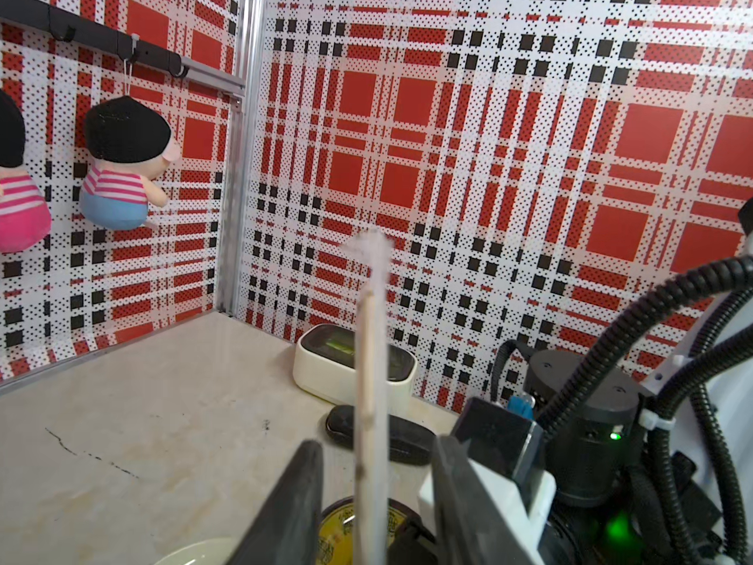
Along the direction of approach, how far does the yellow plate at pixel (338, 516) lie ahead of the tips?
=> 16.5 centimeters
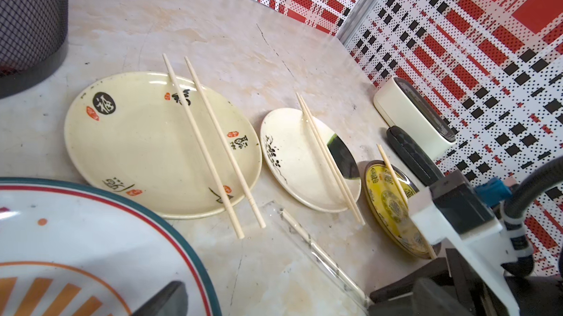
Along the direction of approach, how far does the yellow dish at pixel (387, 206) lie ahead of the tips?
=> 22.0 centimeters
